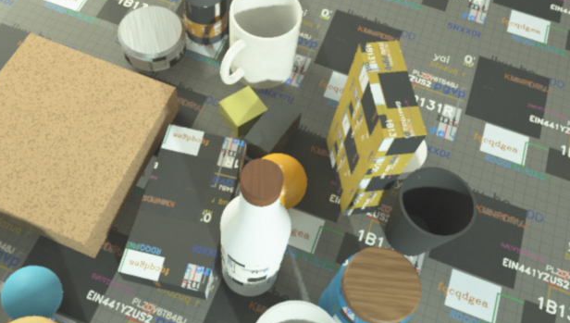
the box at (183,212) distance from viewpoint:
548 mm
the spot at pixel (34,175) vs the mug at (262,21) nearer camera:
the spot at pixel (34,175)
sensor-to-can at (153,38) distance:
651 mm
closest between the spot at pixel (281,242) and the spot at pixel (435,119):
the spot at pixel (281,242)
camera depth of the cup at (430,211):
590 mm
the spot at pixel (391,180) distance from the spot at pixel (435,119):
184 mm
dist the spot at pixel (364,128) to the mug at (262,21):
257 mm
